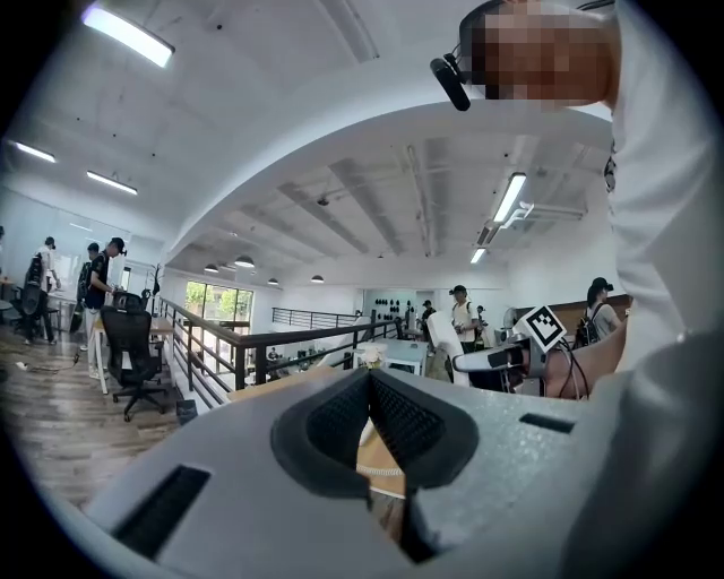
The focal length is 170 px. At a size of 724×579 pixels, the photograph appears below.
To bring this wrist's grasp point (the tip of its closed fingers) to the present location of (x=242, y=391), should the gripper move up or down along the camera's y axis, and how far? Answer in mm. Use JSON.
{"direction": "down", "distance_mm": 493}

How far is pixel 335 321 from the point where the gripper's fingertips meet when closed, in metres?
7.10

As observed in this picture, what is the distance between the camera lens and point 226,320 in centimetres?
615.9

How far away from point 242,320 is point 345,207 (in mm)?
6591

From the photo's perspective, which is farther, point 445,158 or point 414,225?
point 414,225

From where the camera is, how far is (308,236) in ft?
18.96

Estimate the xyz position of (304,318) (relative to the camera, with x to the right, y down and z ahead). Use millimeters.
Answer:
(-2629, 1393, 7153)

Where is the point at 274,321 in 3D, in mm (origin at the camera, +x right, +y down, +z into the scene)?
(-4283, 1667, 7428)

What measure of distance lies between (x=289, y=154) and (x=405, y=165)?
2072mm

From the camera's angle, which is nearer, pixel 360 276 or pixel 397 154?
pixel 397 154

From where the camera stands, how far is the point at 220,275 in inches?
230.78

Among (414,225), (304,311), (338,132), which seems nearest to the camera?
(338,132)

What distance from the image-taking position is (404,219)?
4.28 metres

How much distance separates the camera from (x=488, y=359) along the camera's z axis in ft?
0.65

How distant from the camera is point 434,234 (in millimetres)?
4561

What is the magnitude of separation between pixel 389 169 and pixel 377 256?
4.36m

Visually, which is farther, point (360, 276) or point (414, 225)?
point (360, 276)

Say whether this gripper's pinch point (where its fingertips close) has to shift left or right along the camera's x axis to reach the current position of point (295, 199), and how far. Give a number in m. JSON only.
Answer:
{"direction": "left", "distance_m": 1.635}

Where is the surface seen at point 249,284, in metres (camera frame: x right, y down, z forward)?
(-4.883, -0.087, 6.421)

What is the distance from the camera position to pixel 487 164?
1.93 m

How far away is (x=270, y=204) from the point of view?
378.5 cm

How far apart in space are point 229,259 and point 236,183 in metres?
6.47

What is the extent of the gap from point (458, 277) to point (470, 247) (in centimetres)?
117.6

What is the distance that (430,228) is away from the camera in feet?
13.55

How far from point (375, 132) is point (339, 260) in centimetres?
661.6

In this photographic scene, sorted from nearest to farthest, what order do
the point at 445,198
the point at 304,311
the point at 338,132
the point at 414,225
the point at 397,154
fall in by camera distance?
the point at 338,132, the point at 397,154, the point at 445,198, the point at 414,225, the point at 304,311

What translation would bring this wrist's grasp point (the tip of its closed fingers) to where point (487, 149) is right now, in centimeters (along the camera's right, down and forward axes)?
(169.2, -196.8, 158.9)
